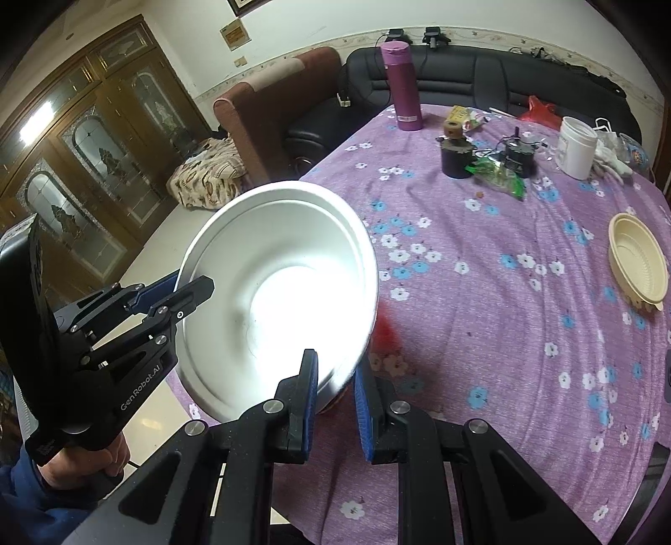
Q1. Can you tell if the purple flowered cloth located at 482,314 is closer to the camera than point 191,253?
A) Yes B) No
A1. B)

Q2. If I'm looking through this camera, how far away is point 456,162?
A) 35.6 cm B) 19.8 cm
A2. A)

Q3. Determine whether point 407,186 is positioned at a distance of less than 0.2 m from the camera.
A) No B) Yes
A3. A)

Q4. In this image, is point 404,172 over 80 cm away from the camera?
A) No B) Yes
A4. A)

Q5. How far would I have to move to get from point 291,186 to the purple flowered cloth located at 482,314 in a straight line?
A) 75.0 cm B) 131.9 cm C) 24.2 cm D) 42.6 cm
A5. C)

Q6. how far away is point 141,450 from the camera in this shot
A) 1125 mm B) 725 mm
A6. A)

